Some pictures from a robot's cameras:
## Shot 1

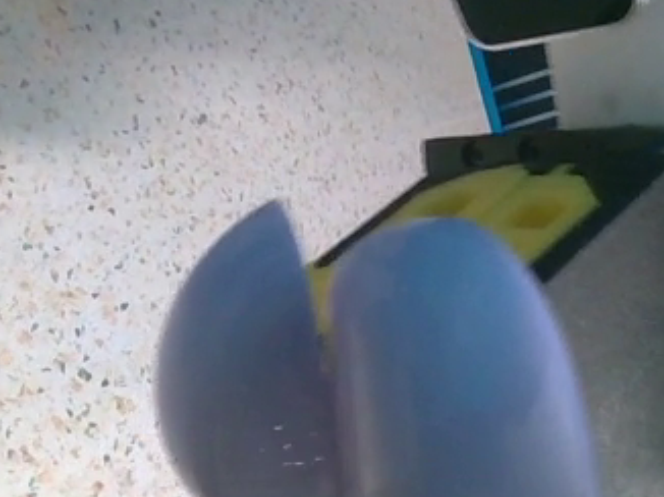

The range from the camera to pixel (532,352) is 0.07 m.
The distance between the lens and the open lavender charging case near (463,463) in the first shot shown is 0.07 m.
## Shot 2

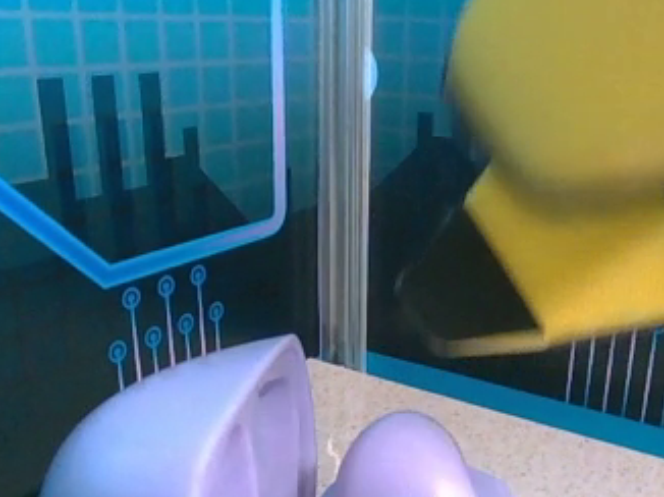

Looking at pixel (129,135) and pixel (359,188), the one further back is pixel (359,188).
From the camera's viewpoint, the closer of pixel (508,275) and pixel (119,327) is pixel (508,275).
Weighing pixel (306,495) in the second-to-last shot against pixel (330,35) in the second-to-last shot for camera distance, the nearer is pixel (306,495) in the second-to-last shot.
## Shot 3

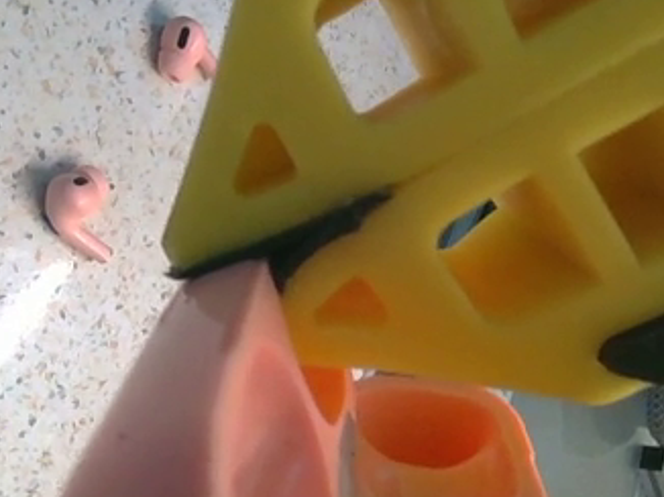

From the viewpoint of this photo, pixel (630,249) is 0.06 m away.
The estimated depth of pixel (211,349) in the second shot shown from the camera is 0.72 m.
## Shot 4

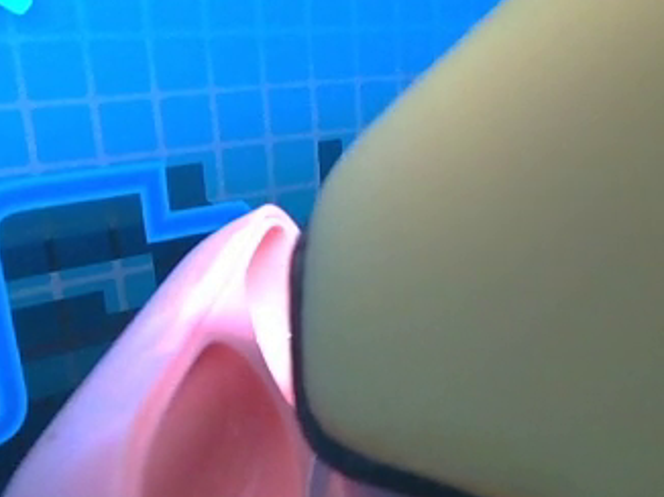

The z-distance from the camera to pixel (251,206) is 0.55 m.
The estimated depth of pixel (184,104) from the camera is 0.51 m.
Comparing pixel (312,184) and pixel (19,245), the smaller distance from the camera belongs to pixel (19,245).
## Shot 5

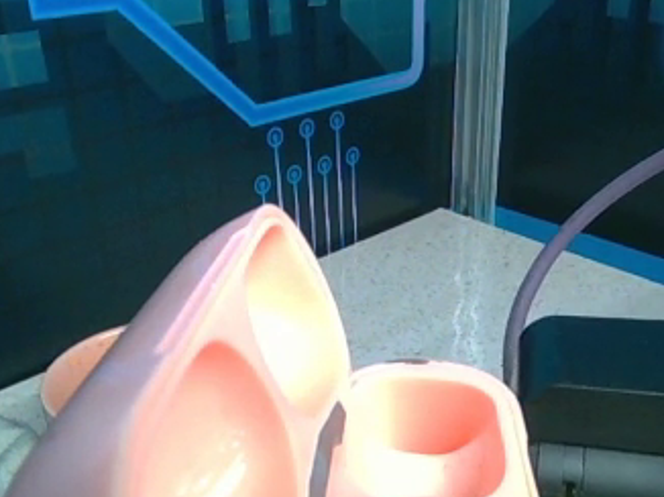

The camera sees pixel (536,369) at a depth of 0.19 m.
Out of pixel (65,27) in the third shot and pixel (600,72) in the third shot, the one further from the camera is pixel (65,27) in the third shot.
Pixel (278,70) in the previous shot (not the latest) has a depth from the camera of 0.54 m.
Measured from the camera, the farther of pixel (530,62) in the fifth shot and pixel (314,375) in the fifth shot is pixel (530,62) in the fifth shot.
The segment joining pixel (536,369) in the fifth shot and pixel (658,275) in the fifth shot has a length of 0.62 m.
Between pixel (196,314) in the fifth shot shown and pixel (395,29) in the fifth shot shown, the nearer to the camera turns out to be pixel (196,314) in the fifth shot shown.
